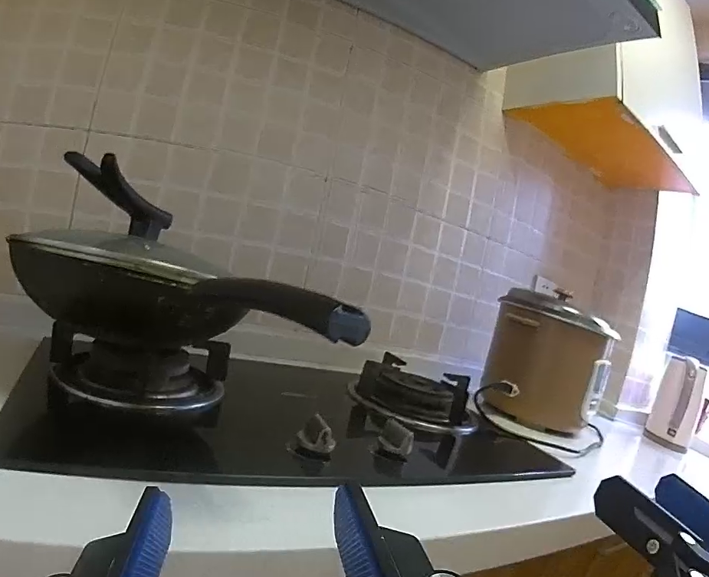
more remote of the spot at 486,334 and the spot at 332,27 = the spot at 486,334
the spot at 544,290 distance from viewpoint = 1.25 metres
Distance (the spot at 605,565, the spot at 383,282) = 0.70 metres
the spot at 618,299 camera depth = 1.29 metres
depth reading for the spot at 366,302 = 0.98 metres
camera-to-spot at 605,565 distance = 0.61 metres
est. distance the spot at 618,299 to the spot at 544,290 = 0.29 metres
